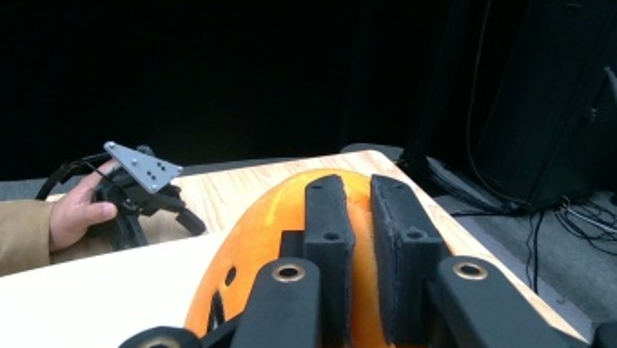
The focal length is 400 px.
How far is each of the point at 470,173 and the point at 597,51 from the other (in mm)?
684

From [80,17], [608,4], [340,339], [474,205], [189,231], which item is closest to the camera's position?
[340,339]

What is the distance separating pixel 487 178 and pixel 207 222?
153.0 centimetres

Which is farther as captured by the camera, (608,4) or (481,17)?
(481,17)

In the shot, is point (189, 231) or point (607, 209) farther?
point (607, 209)

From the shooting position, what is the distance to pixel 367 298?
8.7 centimetres

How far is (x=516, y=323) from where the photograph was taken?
0.054 meters

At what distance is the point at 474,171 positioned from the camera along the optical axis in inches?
69.72

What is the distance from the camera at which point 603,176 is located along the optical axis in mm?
1838

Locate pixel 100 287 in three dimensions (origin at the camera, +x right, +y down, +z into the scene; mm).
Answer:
(-164, 90, 314)

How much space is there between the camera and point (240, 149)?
1.543 metres

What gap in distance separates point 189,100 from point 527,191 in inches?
54.75

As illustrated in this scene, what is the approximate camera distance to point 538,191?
1606 mm

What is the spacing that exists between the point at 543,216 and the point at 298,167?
1.525m

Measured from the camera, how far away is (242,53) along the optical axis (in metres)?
1.345

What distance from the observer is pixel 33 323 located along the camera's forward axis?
30.4 cm

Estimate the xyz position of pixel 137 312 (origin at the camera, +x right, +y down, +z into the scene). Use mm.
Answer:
(-148, 120, 343)

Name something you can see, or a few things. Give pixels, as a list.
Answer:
- orange toy [300,225]
